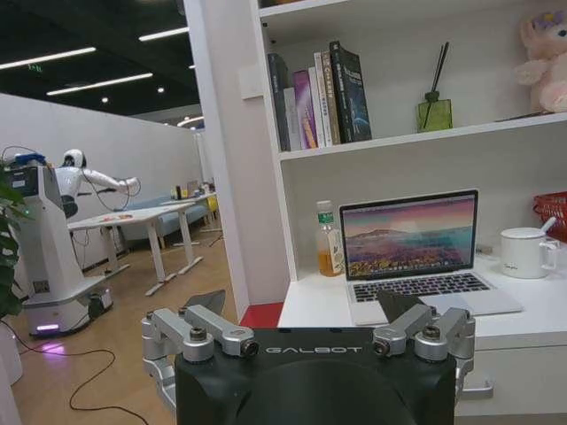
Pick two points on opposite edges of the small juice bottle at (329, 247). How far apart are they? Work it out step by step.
True span ≈ 19.5 cm
Edge pixels: (325, 201), (332, 275)
Apparent span = sqrt((332 - 325)^2 + (275 - 201)^2) = 74 px
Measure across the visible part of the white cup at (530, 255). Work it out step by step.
True span ≈ 10.8 cm
Edge pixels: (530, 227), (530, 278)
Apparent span = 278 - 227 = 51 px
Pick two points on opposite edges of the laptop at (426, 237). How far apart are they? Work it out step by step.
True span ≈ 22.2 cm
Edge pixels: (421, 196), (435, 306)
Apparent span = sqrt((435 - 421)^2 + (306 - 196)^2) = 111 px
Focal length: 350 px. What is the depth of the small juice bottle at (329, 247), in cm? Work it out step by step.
Distance from the camera = focal length * true span / apparent span = 350 * 19.5 / 74 = 92.2 cm
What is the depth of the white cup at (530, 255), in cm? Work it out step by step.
Distance from the camera = focal length * true span / apparent span = 350 * 10.8 / 51 = 74.1 cm
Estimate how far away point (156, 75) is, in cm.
471.0
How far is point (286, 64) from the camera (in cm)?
104.3
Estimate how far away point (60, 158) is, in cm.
403.0
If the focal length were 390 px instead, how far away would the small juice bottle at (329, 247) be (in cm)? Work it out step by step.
Distance from the camera = focal length * true span / apparent span = 390 * 19.5 / 74 = 102.8 cm
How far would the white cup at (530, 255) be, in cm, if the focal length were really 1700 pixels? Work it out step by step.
Distance from the camera = focal length * true span / apparent span = 1700 * 10.8 / 51 = 360.0 cm
